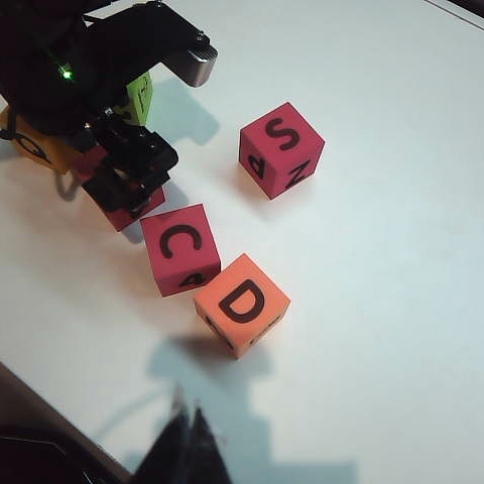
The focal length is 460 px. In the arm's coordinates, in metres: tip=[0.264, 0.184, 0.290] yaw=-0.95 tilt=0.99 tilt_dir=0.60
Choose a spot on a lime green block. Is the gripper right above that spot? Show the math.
Lime green block: at (133, 113)
Spot straight below the gripper: (213, 445)
Offset right in the picture ≈ -0.079 m
Offset up in the picture ≈ 0.266 m
Picture right, in the arm's axes = (cos(yaw), sin(yaw)) = (cos(-0.95), sin(-0.95)) = (0.582, -0.813)
Picture up, in the arm's axes = (-sin(yaw), cos(yaw)) = (0.813, 0.582)
Move = offset right · picture right + offset up · picture up = -0.079 · (0.582, -0.813) + 0.266 · (0.813, 0.582) = (0.170, 0.219) m
Target = tip + move = (0.264, 0.184) + (0.170, 0.219) = (0.434, 0.403) m
Distance to move = √(0.170² + 0.219²) = 0.277 m
Lined up (within 0.02 m)? 0.277 ≥ 0.02, so no
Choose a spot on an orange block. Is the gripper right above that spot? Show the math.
Orange block: at (241, 303)
Spot straight below the gripper: (213, 445)
Offset right in the picture ≈ 0.017 m
Offset up in the picture ≈ 0.091 m
Picture right, in the arm's axes = (cos(yaw), sin(yaw)) = (cos(-0.95), sin(-0.95)) = (0.582, -0.813)
Picture up, in the arm's axes = (-sin(yaw), cos(yaw)) = (0.813, 0.582)
Move = offset right · picture right + offset up · picture up = 0.017 · (0.582, -0.813) + 0.091 · (0.813, 0.582) = (0.084, 0.039) m
Target = tip + move = (0.264, 0.184) + (0.084, 0.039) = (0.348, 0.223) m
Distance to move = √(0.084² + 0.039²) = 0.093 m
Lined up (within 0.02 m)? 0.093 ≥ 0.02, so no
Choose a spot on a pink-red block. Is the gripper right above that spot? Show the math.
Pink-red block: at (281, 148)
Spot straight below the gripper: (213, 445)
Offset right in the picture ≈ 0.049 m
Offset up in the picture ≈ 0.221 m
Picture right, in the arm's axes = (cos(yaw), sin(yaw)) = (cos(-0.95), sin(-0.95)) = (0.582, -0.813)
Picture up, in the arm's axes = (-sin(yaw), cos(yaw)) = (0.813, 0.582)
Move = offset right · picture right + offset up · picture up = 0.049 · (0.582, -0.813) + 0.221 · (0.813, 0.582) = (0.208, 0.089) m
Target = tip + move = (0.264, 0.184) + (0.208, 0.089) = (0.472, 0.273) m
Distance to move = √(0.208² + 0.089²) = 0.226 m
Lined up (within 0.02 m)? 0.226 ≥ 0.02, so no
